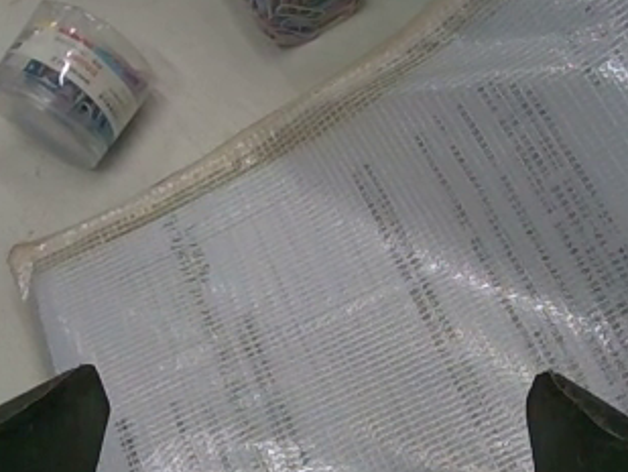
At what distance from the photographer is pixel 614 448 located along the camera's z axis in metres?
0.102

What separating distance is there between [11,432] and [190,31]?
329 millimetres

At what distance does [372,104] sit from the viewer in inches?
12.65

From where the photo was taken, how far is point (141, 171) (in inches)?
15.12

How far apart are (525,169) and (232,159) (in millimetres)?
123

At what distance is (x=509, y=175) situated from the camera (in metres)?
0.299

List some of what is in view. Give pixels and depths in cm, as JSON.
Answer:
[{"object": "pouch", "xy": [551, 332], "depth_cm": 28.4}]

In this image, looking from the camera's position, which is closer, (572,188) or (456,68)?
(572,188)

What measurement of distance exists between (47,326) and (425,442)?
0.582ft

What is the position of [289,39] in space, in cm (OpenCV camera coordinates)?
(-1.1, -9.2, 38.7)

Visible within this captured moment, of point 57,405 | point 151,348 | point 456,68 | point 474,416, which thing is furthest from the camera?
point 151,348

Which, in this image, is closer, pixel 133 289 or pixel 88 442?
pixel 88 442

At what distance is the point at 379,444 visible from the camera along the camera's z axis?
0.287 metres

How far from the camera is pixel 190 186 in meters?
0.346

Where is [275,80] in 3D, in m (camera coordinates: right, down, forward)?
(-0.018, -0.073, 0.389)

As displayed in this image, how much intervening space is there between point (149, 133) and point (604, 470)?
1.055 feet

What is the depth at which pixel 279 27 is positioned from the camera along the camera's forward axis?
0.379 metres

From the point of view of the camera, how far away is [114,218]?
352 mm
